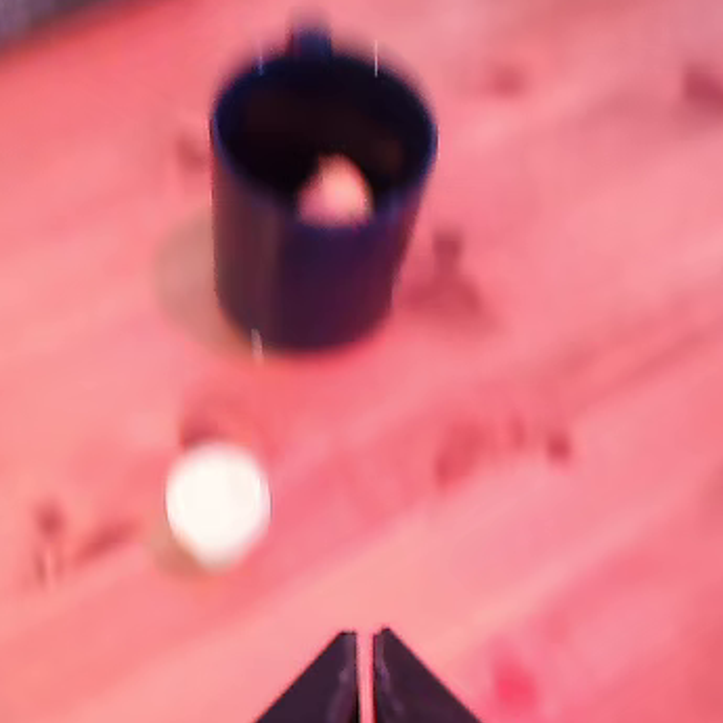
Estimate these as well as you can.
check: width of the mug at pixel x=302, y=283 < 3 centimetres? no
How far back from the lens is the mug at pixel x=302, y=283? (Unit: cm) Looking through the camera, the mug at pixel x=302, y=283 is about 36.4 centimetres away.
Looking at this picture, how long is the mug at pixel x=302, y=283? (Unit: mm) The estimate for the length of the mug at pixel x=302, y=283 is 120 millimetres.
